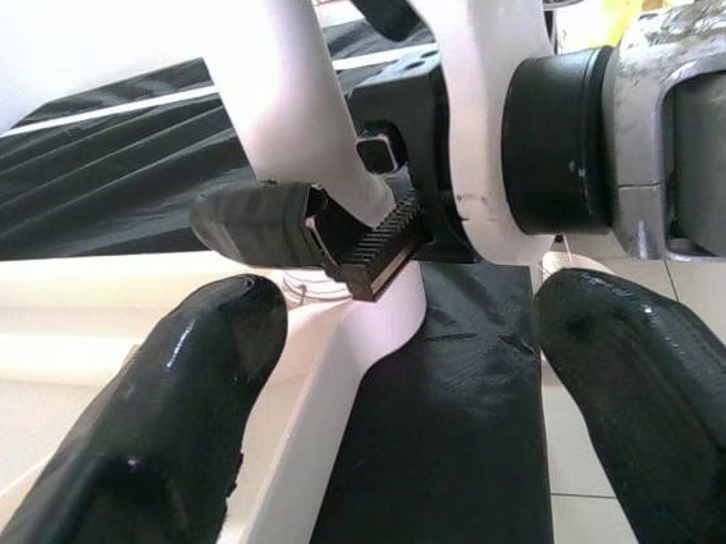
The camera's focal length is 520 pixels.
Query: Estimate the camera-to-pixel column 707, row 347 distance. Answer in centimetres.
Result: Roughly 6.4 centimetres from the viewpoint.
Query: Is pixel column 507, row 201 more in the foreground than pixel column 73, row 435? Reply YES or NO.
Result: NO
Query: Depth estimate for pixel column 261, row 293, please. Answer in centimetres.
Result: About 9.1 centimetres from the camera.
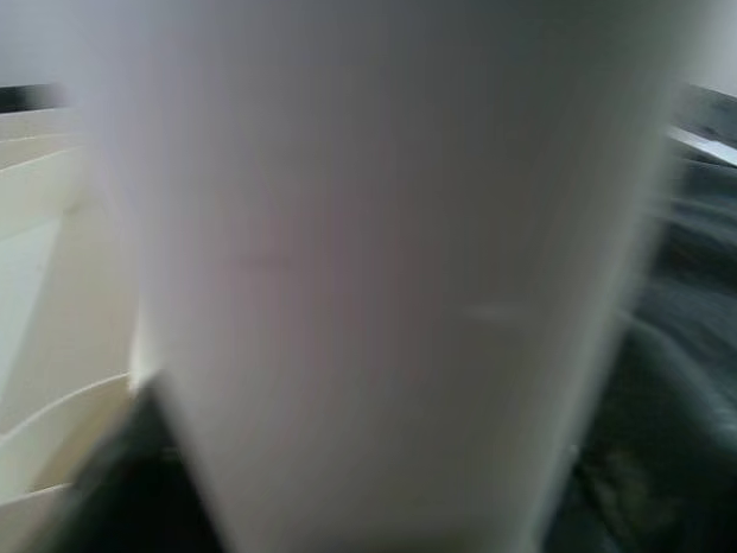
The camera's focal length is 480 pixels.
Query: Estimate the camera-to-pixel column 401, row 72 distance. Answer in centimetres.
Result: Roughly 6.8 centimetres from the viewpoint.
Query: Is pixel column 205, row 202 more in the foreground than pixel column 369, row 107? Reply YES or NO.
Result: NO
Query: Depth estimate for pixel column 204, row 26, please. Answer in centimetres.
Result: About 7.4 centimetres from the camera.
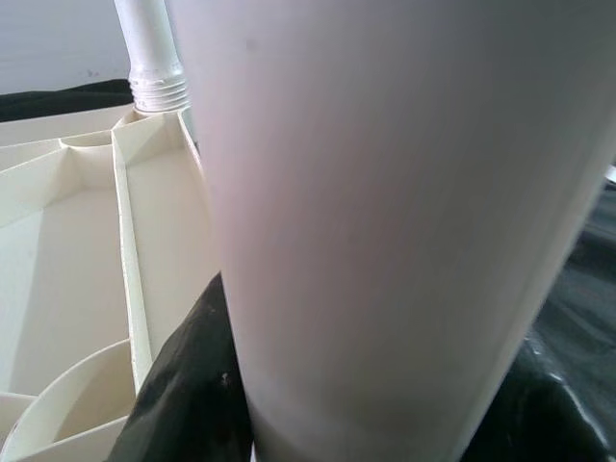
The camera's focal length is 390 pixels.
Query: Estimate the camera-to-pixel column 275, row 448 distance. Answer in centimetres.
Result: Roughly 6.2 centimetres from the viewpoint.
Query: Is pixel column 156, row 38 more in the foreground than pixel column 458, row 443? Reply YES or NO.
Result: NO
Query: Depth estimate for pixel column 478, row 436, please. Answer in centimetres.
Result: About 6.1 centimetres from the camera.
